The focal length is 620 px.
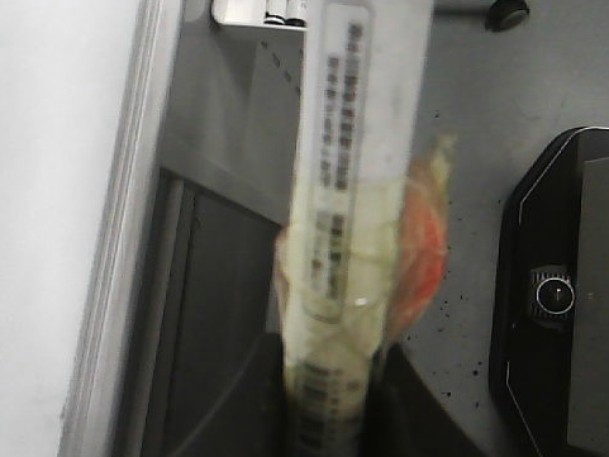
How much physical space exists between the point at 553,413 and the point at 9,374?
79.1 cm

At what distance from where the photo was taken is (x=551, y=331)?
0.874m

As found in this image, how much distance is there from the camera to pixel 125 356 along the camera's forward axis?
26.8 cm

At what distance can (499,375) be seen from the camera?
3.128 ft

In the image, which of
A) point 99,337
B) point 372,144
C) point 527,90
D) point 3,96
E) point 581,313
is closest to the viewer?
point 372,144

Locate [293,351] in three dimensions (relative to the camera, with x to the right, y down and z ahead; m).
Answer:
(-0.002, 0.018, 0.092)

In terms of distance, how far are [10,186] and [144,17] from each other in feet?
0.305

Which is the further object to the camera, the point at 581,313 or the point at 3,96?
the point at 581,313

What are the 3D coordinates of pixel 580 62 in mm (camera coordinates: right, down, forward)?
(497, -299, 1103)

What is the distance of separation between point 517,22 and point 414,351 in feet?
2.053

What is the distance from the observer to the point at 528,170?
108.2 centimetres

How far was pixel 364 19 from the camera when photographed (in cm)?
6.8

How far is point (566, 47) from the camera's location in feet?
3.648

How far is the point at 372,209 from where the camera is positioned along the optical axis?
0.257 feet

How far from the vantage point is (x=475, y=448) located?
79mm

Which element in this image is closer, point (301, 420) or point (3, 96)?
point (301, 420)

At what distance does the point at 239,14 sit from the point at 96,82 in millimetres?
199

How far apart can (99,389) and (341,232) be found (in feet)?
0.684

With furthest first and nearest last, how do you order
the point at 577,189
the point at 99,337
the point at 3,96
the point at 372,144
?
the point at 577,189, the point at 99,337, the point at 3,96, the point at 372,144

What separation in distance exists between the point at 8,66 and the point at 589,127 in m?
0.945

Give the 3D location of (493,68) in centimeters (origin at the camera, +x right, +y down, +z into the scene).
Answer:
(34.6, -29.2, 112.6)

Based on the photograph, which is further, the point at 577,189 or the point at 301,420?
the point at 577,189

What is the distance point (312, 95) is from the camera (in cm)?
7.5
